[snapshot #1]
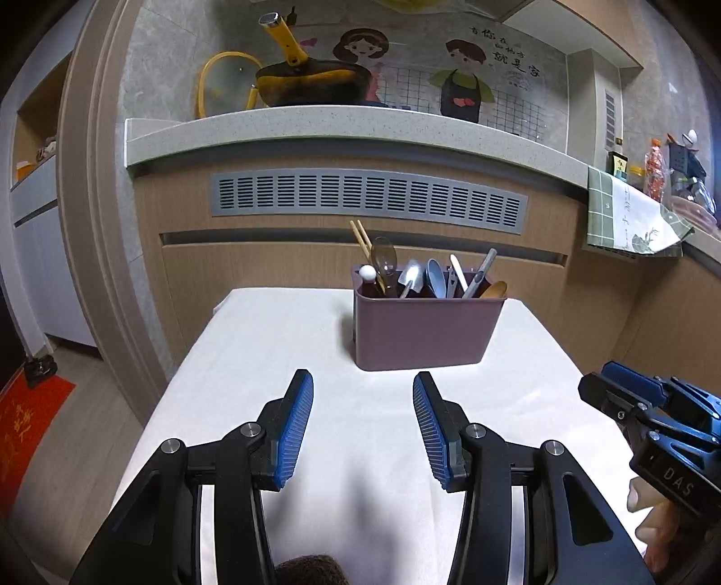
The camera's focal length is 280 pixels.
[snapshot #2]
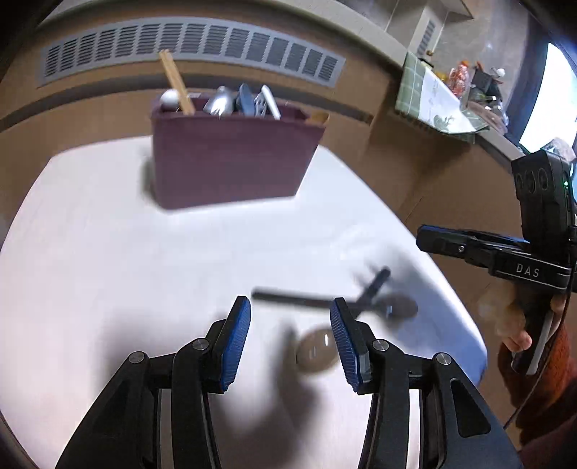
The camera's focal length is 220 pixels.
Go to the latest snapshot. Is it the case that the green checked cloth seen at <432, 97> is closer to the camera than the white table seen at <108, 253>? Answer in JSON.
{"estimate": false}

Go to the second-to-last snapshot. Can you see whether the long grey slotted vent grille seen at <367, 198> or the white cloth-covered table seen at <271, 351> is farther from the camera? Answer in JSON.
{"estimate": "long grey slotted vent grille"}

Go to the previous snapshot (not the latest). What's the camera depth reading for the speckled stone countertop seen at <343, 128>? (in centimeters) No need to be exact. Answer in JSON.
{"estimate_cm": 36}

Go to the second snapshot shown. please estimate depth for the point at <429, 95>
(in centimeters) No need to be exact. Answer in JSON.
{"estimate_cm": 41}

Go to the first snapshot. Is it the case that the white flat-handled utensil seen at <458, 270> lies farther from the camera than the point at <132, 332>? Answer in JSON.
{"estimate": false}

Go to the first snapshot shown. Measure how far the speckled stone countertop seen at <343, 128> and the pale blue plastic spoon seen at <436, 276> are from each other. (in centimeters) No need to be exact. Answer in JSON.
{"estimate_cm": 26}

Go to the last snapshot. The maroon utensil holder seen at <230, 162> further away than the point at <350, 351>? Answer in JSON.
{"estimate": true}

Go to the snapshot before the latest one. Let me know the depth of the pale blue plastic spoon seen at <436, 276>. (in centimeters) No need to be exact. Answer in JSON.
{"estimate_cm": 34}

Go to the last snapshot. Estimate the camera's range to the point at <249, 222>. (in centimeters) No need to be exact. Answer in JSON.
{"estimate_cm": 23}

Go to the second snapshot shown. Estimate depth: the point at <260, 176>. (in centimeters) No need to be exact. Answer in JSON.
{"estimate_cm": 23}

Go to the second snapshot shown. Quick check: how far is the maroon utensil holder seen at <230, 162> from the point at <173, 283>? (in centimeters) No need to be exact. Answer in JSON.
{"estimate_cm": 12}

